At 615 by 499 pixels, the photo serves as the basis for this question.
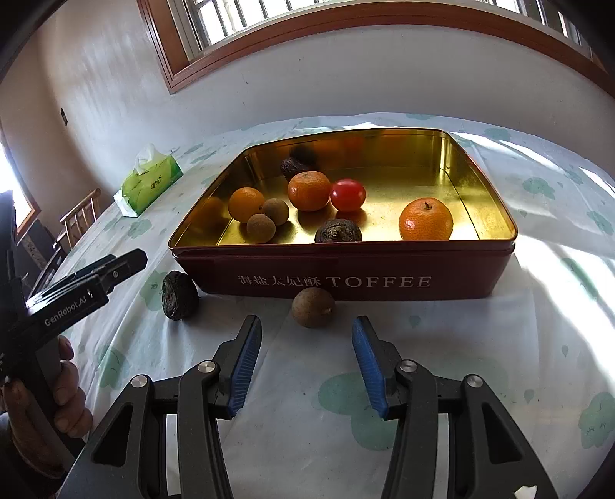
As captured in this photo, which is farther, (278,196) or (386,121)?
(386,121)

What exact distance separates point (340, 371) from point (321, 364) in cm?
1.2

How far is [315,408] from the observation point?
10.8 cm

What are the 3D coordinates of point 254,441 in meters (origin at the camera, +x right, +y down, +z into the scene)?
(-0.028, 0.099, 0.100)

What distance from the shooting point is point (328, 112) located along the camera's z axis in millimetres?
553

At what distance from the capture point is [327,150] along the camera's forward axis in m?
0.246

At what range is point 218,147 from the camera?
1.616 feet

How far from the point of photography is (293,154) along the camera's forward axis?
25.7 centimetres

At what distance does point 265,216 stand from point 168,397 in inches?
6.29

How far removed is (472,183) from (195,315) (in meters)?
0.246

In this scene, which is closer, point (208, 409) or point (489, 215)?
point (208, 409)

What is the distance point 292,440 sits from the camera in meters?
0.098

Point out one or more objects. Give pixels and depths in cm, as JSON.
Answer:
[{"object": "red tin", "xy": [346, 276], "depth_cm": 13.1}, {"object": "brown fruit", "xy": [312, 308], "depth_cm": 13.0}]

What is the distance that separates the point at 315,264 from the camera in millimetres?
127

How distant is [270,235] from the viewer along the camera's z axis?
0.645 ft

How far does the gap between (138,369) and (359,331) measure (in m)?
0.177

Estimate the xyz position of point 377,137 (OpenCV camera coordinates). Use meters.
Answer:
(0.076, -0.132, 0.221)

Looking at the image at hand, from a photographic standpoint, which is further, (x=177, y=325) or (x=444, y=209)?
(x=177, y=325)
